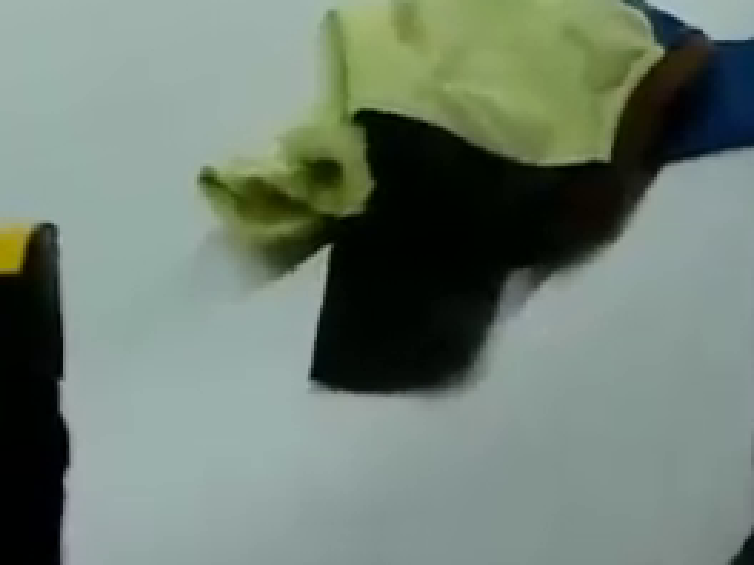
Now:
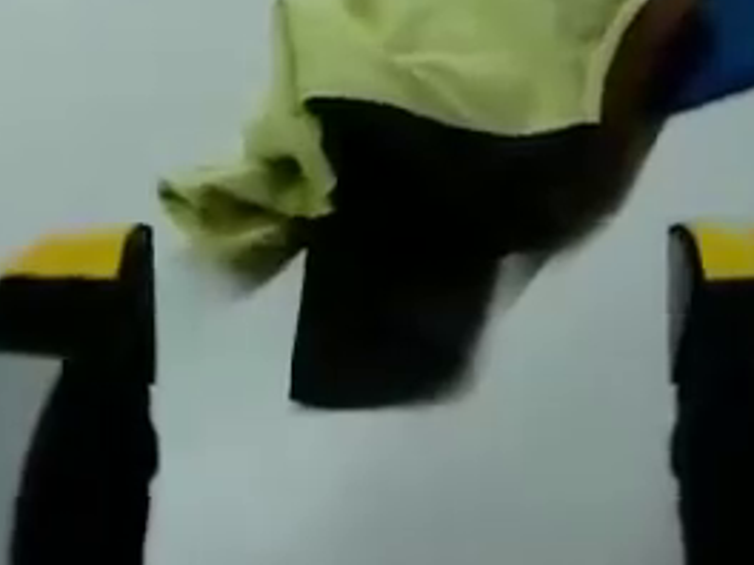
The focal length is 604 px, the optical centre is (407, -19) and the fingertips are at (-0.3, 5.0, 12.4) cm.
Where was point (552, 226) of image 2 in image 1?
[556, 248]
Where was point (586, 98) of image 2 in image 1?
[601, 139]
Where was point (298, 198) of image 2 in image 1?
[332, 198]
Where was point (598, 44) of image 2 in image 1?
[615, 92]
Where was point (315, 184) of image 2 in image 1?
[353, 187]
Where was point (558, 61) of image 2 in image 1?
[580, 103]
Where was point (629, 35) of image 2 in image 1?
[642, 88]
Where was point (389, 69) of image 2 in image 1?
[434, 93]
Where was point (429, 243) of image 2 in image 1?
[448, 251]
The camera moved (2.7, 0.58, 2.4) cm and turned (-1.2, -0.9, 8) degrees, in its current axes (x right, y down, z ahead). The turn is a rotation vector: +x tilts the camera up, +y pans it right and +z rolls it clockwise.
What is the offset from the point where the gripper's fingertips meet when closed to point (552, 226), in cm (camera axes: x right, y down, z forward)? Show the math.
In image 1: (556, 248)
Lens distortion: too large to triangulate
Depth by eye ≈ 21.4 cm
Right of the camera ≈ 5.6 cm
Down from the camera ≈ 9.4 cm
From the fingertips = (right, down, depth) - fingertips = (5.6, 9.4, 21.4) - (-0.3, 5.0, 12.4) = (5.9, 4.4, 9.0) cm
If I closed now, would that point be between the fingertips? no
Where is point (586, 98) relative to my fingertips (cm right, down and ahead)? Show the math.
In image 1: (601, 139)
Lens distortion: too large to triangulate
Depth by eye ≈ 22.7 cm
Right of the camera ≈ 7.0 cm
Down from the camera ≈ 4.6 cm
From the fingertips = (right, down, depth) - fingertips = (7.0, 4.6, 22.7) - (-0.3, 5.0, 12.4) = (7.3, -0.4, 10.3) cm
If I closed now, would that point be between the fingertips? no
